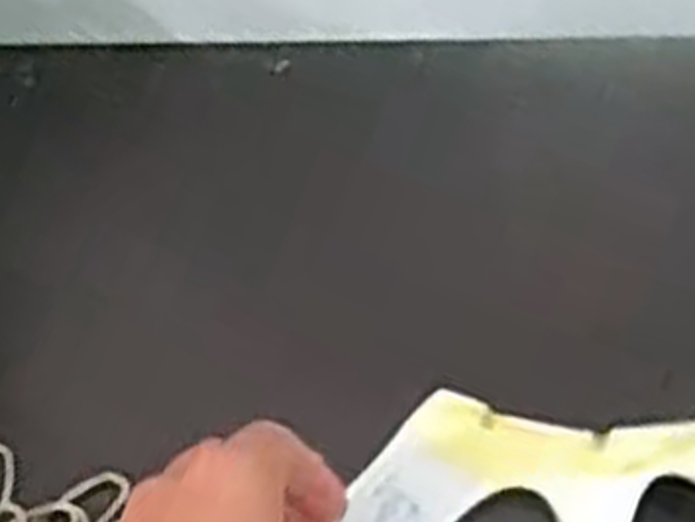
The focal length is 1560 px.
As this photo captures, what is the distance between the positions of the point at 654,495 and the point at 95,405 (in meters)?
0.231

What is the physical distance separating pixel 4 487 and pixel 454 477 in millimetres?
155

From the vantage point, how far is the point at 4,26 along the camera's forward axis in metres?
0.704

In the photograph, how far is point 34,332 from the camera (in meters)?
0.629

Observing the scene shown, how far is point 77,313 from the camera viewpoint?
64.5 centimetres

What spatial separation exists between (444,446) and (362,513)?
3.6 cm

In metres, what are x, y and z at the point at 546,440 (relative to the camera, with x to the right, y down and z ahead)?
(0.066, 0.060, 0.522)

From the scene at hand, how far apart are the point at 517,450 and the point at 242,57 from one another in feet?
0.883

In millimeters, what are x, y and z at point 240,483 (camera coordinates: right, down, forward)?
(-30, 63, 442)

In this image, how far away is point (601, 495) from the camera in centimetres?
50.3

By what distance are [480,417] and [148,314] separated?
18.5cm

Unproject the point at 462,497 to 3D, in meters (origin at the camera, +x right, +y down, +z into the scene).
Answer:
(0.038, 0.077, 0.514)

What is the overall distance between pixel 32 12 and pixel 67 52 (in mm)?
23

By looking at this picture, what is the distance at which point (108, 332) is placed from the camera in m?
0.645

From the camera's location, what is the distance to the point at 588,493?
1.659 feet

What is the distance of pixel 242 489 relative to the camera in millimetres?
439

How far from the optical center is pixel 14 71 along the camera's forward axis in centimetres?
69.7

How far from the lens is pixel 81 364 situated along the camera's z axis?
628 mm
